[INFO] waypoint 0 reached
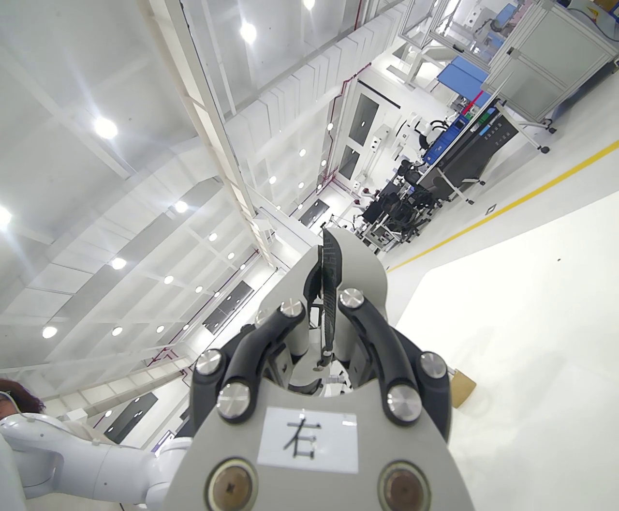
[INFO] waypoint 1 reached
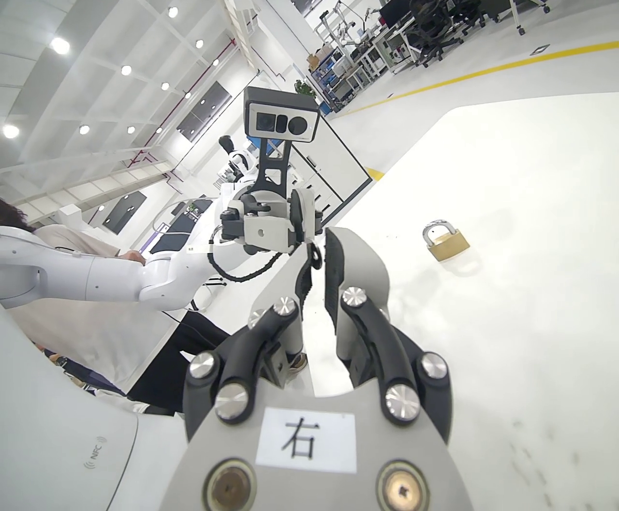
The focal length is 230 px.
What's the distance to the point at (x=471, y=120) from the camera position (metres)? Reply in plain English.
It's roughly 0.47 m from the lens.
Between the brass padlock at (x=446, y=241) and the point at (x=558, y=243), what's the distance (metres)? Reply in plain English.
Straight line: 0.11 m.
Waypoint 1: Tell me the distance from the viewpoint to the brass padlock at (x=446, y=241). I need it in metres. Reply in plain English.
Roughly 0.30 m.
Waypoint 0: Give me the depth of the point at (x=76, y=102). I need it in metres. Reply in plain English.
I'd say 2.15 m.
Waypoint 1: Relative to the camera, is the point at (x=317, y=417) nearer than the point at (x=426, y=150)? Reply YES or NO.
YES
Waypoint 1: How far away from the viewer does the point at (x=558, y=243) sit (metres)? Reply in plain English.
It's roughly 0.22 m from the lens.
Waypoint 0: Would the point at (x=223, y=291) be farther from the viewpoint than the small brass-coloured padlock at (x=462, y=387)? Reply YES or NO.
YES
